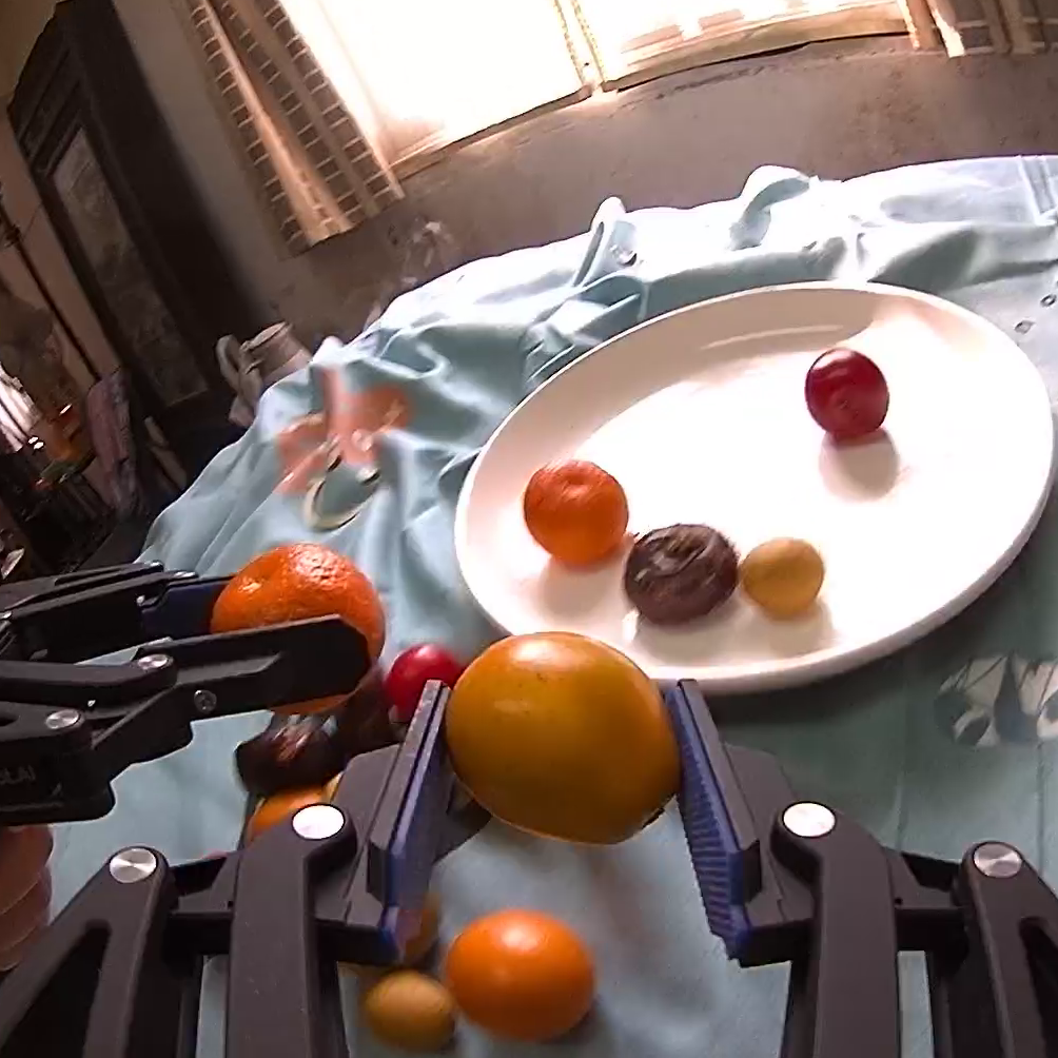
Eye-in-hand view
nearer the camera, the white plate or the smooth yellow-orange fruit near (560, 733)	The smooth yellow-orange fruit
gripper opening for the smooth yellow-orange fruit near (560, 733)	4.0 cm
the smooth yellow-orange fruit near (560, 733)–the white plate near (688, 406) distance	26.3 cm
